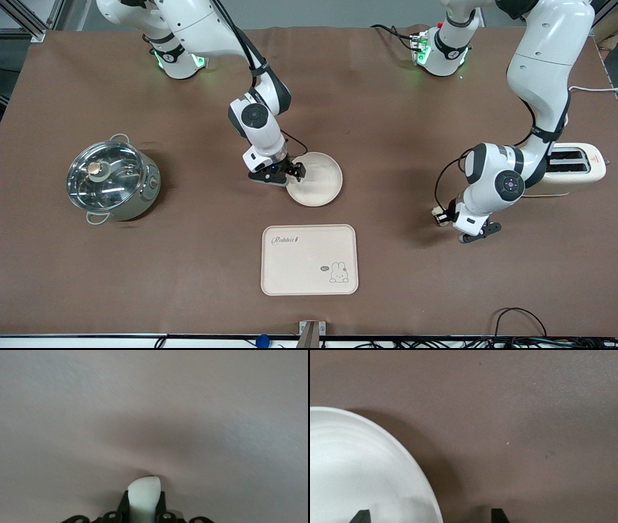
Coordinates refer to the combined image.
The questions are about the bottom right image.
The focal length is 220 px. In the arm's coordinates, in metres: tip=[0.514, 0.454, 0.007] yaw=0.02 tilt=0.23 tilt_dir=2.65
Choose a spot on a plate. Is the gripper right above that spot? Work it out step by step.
Plate: at (337, 479)
Going straight down, the gripper lands at: (431, 514)
Offset right in the image ≈ -0.082 m
Offset up in the image ≈ 0.024 m
Image right, in the arm's axes = (cos(yaw), sin(yaw)) = (cos(0.02), sin(0.02)) = (1.000, 0.020)
Image up, in the arm's axes = (-sin(yaw), cos(yaw)) = (-0.020, 1.000)
Move = offset right × image right + offset up × image up = -0.082 × (1.000, 0.020) + 0.024 × (-0.020, 1.000) = (-0.082, 0.022) m
New position = tip + move = (0.514, 0.454) + (-0.082, 0.022) = (0.432, 0.476) m
Distance to move = √((-0.082)² + 0.022²) = 0.085 m
Lined up (within 0.02 m)? 0.085 ≥ 0.02, so no
